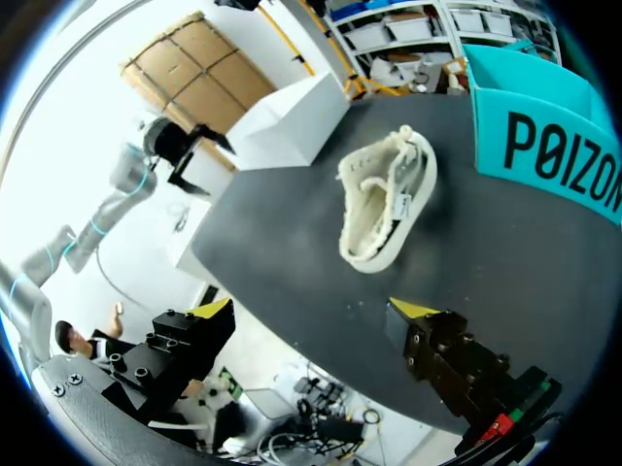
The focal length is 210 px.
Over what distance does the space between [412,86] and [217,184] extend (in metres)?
1.832

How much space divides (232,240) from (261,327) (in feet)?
3.136

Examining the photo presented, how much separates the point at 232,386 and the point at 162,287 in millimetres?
952

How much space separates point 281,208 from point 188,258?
0.950 m

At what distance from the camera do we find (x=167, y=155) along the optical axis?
0.981ft

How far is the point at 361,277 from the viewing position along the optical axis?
0.285m

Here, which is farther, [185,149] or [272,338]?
[272,338]

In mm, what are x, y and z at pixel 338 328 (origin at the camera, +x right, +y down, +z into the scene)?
(40, 138, 261)

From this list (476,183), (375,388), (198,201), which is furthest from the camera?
(198,201)

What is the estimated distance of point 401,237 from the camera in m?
0.264

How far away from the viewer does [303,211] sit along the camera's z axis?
1.396 ft

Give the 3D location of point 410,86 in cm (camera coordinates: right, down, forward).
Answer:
(87.6, -124.4, 131.1)

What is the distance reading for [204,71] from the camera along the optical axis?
1.031 m

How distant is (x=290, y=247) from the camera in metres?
0.391

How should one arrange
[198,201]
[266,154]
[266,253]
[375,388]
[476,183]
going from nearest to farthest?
[375,388] < [476,183] < [266,253] < [266,154] < [198,201]

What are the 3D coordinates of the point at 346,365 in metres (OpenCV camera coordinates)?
(0.048, 0.179, 0.225)

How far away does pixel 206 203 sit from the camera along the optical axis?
3.908ft

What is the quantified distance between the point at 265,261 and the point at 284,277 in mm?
66

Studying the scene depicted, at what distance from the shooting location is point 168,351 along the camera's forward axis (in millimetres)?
53

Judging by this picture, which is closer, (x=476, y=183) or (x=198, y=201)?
(x=476, y=183)

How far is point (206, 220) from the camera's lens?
688mm

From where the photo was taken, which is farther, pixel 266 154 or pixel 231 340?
pixel 231 340

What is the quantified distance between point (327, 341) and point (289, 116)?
454 mm
